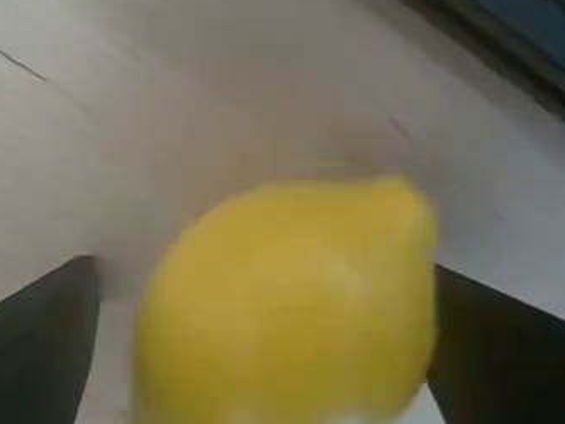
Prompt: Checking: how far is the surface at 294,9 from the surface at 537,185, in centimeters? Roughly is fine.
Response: 6 cm.

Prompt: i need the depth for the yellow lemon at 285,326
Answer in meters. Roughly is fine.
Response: 0.09 m.

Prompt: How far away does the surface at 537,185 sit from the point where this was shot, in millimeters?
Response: 119 mm.

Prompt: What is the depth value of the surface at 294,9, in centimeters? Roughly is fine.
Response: 10 cm.

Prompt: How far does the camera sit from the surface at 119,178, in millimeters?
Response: 106 mm.

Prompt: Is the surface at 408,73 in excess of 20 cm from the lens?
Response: No.

